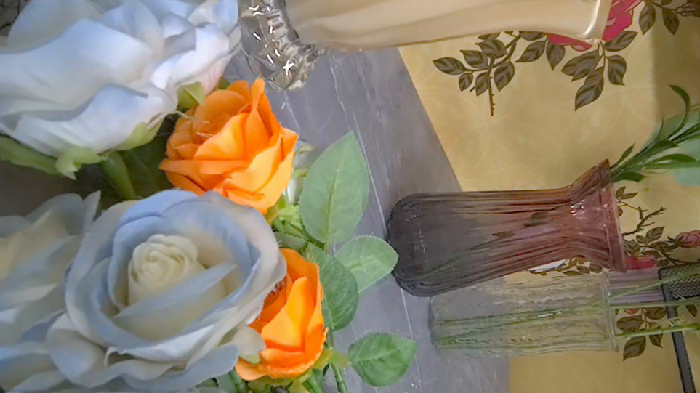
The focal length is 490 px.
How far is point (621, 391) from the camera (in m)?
0.836
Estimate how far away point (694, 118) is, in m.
0.393
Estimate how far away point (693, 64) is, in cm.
60.5
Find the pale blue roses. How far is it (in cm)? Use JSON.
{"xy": [158, 271], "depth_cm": 16.5}
